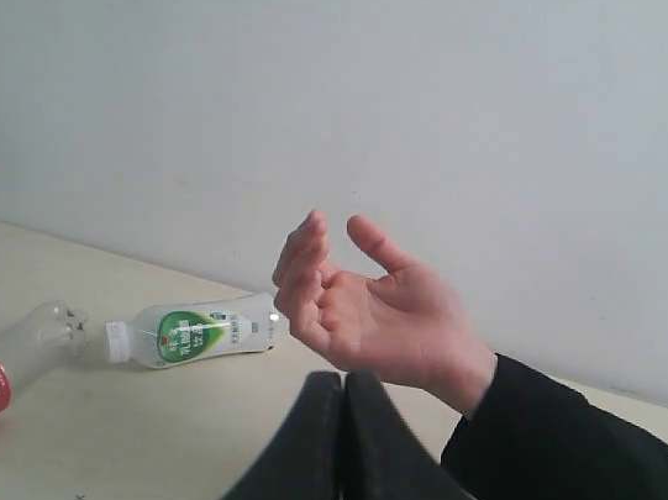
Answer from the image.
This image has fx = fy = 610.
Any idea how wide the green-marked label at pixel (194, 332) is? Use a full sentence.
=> The estimated width of the green-marked label at pixel (194, 332) is 62 millimetres.
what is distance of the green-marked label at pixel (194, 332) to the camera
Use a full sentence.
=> Seen from the camera, the green-marked label at pixel (194, 332) lies at a depth of 623 millimetres.
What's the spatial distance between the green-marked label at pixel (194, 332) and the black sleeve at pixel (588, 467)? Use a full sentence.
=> The 3D distance between the green-marked label at pixel (194, 332) and the black sleeve at pixel (588, 467) comes to 428 millimetres.
